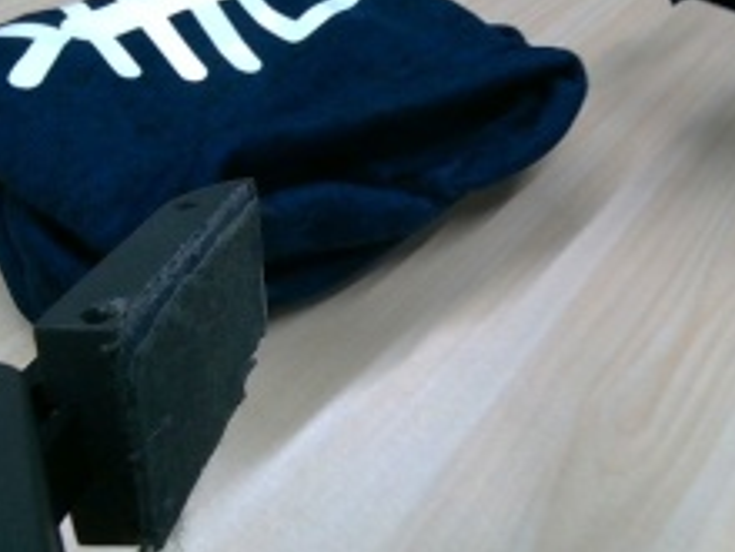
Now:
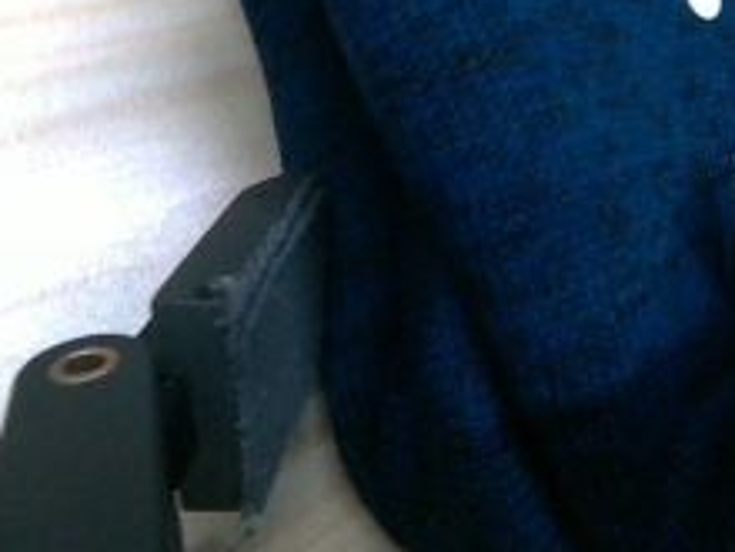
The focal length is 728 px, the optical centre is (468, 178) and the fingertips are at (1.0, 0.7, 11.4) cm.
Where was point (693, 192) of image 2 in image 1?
[136, 129]
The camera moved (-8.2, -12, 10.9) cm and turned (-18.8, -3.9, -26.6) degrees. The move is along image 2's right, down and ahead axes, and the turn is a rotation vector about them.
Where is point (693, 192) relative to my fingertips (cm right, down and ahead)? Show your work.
Same point in image 1: (136, 129)
Lens distortion: small
Corrected for the turn = (136, 129) rotated by (18.8, 3.9, 26.6) degrees = (278, -263)
Disparity in y = -263 - 192 = -455 px
Pixels from centre = -263 - 178 = -441 px
Depth = (focal length * move down - pixels from centre * move ahead) / disparity = (728 * (-12) - (-441) * 10.9) / (-455) = (-8736 - (-4806.9)) / (-455) = -3929.1 / (-455) = 8.6 cm
Right of the camera = (x - centre x) * depth / focal length = (693 - 468) * 8.6 / 728 = 2.7 cm
Down from the camera = (y - centre y) * depth / focal length = (192 - 178) * 8.6 / 728 = 0.2 cm
Offset = (right, down, depth) - fingertips = (2.7, 0.2, 8.6) - (1.0, 0.7, 11.4) = (1.7, -0.5, -2.8) cm
Between the fingers? maybe
